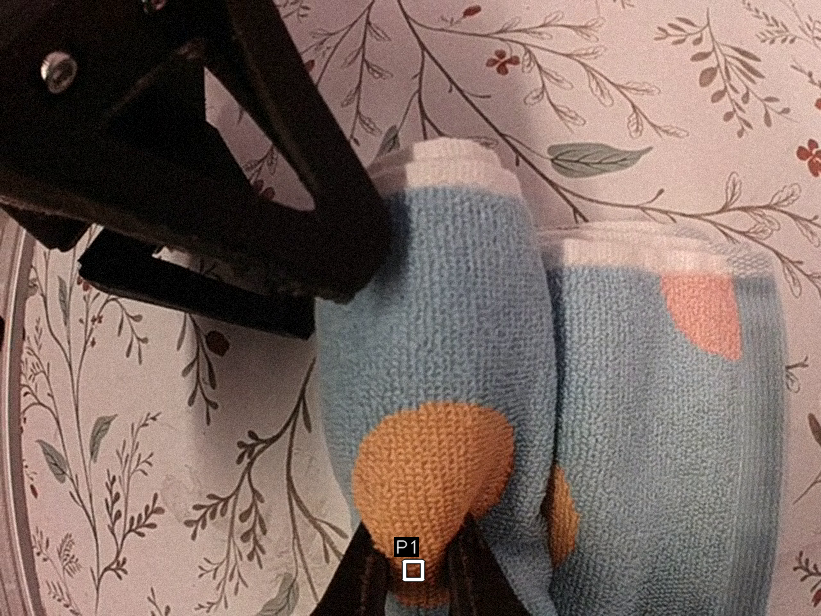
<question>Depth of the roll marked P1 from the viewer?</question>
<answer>70 mm</answer>
